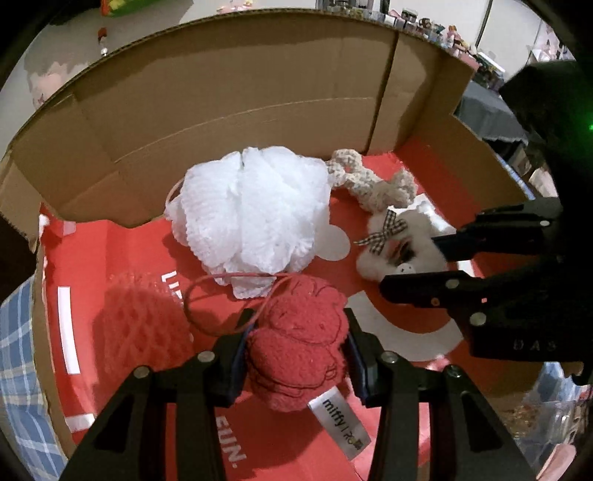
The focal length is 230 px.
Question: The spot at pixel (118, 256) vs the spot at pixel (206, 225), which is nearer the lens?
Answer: the spot at pixel (206, 225)

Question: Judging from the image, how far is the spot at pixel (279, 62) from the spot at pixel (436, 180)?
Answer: roughly 7.2 inches

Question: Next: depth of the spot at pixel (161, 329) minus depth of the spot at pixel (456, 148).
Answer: roughly -2.7 inches

